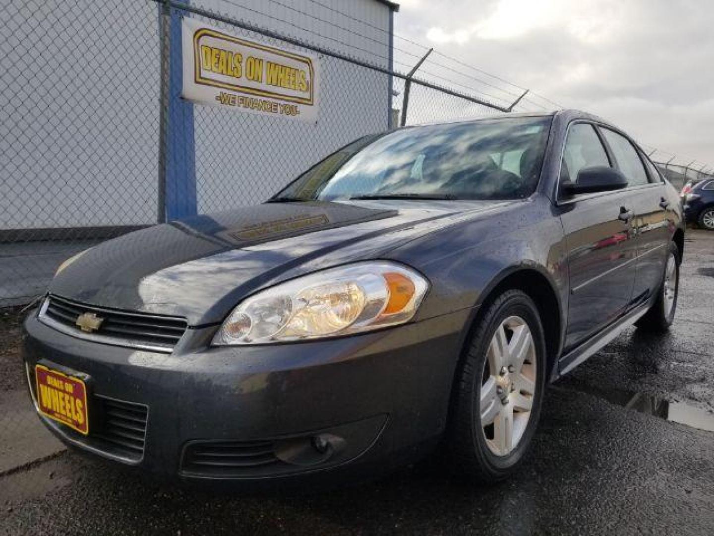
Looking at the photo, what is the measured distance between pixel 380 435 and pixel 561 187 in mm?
1495

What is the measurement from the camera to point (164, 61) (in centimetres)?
434

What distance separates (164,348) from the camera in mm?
1587

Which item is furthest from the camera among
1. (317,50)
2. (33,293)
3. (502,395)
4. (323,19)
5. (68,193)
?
(323,19)

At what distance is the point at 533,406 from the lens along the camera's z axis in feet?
7.27

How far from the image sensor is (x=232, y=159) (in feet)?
26.8

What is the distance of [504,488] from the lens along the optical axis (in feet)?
6.72

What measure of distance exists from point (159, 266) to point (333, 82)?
27.9 feet

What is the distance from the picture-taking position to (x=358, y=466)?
63.4 inches

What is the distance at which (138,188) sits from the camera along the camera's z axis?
24.3 feet

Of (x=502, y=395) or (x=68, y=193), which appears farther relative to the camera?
(x=68, y=193)

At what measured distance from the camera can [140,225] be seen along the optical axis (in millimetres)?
7348

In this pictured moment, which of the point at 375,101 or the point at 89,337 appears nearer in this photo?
the point at 89,337

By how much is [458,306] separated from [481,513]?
2.30ft

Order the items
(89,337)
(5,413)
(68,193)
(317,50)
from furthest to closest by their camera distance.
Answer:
(68,193) > (317,50) > (5,413) > (89,337)

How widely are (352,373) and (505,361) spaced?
29.5 inches

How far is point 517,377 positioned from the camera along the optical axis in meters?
2.15

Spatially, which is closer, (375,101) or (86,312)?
(86,312)

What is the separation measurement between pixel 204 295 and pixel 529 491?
4.34 ft

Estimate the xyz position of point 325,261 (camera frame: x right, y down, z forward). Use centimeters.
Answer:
(-9, -2, 174)

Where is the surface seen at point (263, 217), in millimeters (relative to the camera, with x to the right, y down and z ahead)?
(-402, -215, 2467)

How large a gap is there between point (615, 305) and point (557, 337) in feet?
2.75

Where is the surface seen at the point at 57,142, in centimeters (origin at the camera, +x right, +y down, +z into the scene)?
(-343, -144, 661)
